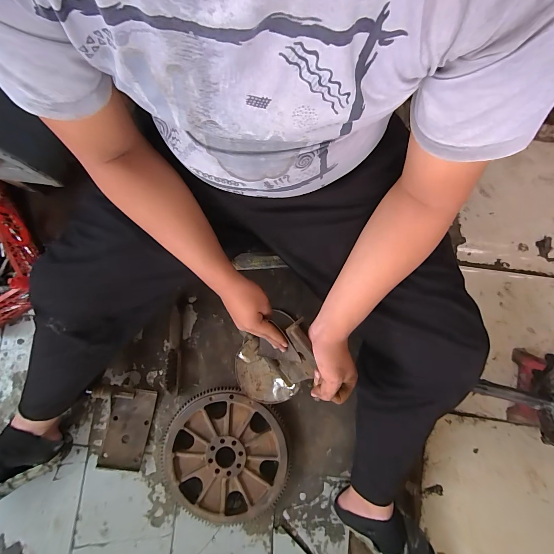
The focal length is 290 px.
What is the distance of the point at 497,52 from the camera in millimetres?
191

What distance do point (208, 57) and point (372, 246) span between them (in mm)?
303

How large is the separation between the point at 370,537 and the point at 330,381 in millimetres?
468

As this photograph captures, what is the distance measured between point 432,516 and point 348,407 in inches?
12.31

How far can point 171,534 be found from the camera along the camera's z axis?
720 millimetres

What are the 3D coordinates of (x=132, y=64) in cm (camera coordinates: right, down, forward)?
(-12.2, -17.9, 24.6)

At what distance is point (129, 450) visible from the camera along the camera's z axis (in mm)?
719

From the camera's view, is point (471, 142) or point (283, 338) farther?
point (283, 338)

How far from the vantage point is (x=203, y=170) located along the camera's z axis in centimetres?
39.5

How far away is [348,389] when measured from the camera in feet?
1.51

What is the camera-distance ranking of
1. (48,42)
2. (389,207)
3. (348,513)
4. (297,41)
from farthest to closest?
(348,513)
(389,207)
(48,42)
(297,41)

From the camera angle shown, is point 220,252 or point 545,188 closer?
point 220,252

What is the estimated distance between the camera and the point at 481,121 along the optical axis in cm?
25.5

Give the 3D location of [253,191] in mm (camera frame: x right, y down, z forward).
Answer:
(-34, -121, 416)

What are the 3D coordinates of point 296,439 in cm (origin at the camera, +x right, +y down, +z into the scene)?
(4.9, 41.3, 74.5)

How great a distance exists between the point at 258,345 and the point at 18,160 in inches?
22.48

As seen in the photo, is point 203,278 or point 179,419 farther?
point 179,419

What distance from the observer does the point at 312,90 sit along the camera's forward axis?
0.24m

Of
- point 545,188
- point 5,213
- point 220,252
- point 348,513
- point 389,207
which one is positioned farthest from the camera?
point 545,188

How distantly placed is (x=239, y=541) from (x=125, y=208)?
79.9cm

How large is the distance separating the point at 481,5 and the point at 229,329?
0.73 meters

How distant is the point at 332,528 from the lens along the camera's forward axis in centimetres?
70.0

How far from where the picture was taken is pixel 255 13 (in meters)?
0.19
